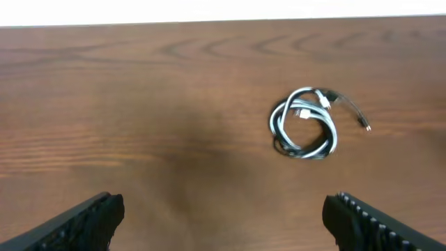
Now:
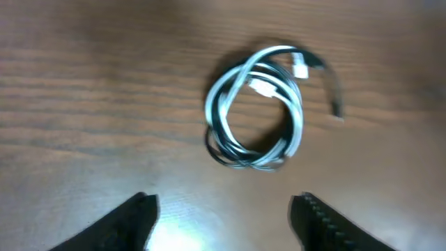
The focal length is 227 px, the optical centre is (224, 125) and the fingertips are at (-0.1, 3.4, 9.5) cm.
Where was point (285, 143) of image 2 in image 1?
[327, 142]
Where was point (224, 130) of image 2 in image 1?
[284, 136]
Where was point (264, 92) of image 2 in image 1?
[303, 115]
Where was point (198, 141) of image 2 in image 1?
[270, 146]
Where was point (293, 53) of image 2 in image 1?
[316, 93]
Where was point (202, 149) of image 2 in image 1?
[273, 151]
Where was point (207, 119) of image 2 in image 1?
[272, 133]
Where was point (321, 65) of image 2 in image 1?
[337, 97]
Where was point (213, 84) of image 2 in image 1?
[272, 113]
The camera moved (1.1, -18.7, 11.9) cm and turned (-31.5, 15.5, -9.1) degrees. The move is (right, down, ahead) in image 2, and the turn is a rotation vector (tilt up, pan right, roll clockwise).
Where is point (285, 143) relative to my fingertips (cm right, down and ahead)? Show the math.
In image 1: (327, 142)
Lens distortion: small
Corrected for the turn = (327, 142) rotated by (31.5, -15.5, 9.1) degrees = (271, 25)
Shift in y = 25 - 143 = -118 px
Pixels from centre = 25 - 125 = -100 px
Depth = (focal length * move down - pixels from centre * move ahead) / shift = (227 * (-18.7) - (-100) * 11.9) / (-118) = (-4244.9 - (-1190)) / (-118) = -3054.9 / (-118) = 25.9 cm
Right of the camera = (x - centre x) * depth / focal length = (285 - 224) * 25.9 / 227 = 7.0 cm
Down from the camera = (y - centre y) * depth / focal length = (143 - 125) * 25.9 / 227 = 2.1 cm
From the fingertips = (right, down, depth) - fingertips = (7.0, 2.1, 25.9) - (-0.1, 3.4, 9.5) = (7.1, -1.3, 16.4) cm
Would the fingertips close on that exact spot? no
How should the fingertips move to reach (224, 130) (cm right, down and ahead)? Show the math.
In image 1: (284, 136)
Lens distortion: small
Corrected for the turn = (284, 136) rotated by (31.5, -15.5, 9.1) degrees = (232, 8)
Shift in y = 8 - 130 = -122 px
Pixels from centre = 8 - 125 = -117 px
Depth = (focal length * move down - pixels from centre * move ahead) / shift = (227 * (-18.7) - (-117) * 11.9) / (-122) = (-4244.9 - (-1392.3)) / (-122) = -2852.6 / (-122) = 23.4 cm
Right of the camera = (x - centre x) * depth / focal length = (224 - 224) * 23.4 / 227 = 0.0 cm
Down from the camera = (y - centre y) * depth / focal length = (130 - 125) * 23.4 / 227 = 0.5 cm
From the fingertips = (right, down, depth) - fingertips = (0.0, 0.5, 23.4) - (-0.1, 3.4, 9.5) = (0.1, -2.9, 13.9) cm
Would the fingertips close on that exact spot? no
